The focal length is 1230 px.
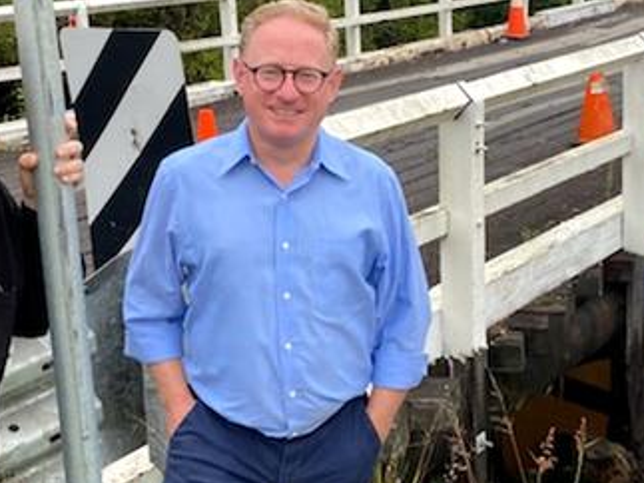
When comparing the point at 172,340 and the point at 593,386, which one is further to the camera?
the point at 593,386

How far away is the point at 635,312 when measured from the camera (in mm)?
6927

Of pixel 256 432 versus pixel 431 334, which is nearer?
pixel 256 432

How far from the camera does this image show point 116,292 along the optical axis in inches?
120

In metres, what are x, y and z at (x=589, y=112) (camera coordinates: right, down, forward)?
(1.78, -0.86, 8.15)

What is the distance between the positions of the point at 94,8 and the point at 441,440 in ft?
21.2

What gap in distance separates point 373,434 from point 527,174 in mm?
3227

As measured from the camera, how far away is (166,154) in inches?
136

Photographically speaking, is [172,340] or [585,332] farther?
[585,332]

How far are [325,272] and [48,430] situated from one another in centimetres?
81

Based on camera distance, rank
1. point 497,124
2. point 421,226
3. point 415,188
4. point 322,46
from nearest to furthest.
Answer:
point 322,46, point 421,226, point 415,188, point 497,124

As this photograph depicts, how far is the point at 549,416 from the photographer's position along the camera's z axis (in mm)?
8094

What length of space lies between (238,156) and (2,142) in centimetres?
751

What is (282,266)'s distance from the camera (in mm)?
2770

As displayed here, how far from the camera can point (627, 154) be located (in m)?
6.74

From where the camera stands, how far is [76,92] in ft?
11.1

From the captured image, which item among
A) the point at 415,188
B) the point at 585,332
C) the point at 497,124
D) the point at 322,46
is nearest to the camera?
the point at 322,46

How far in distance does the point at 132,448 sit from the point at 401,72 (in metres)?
10.8

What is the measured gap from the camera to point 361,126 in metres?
4.48

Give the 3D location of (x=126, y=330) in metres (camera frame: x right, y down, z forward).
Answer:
(-0.46, 0.21, 2.90)

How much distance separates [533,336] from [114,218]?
3.01m

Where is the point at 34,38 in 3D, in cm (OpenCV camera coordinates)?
(-42, -30, 180)

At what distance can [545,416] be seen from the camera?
8079mm
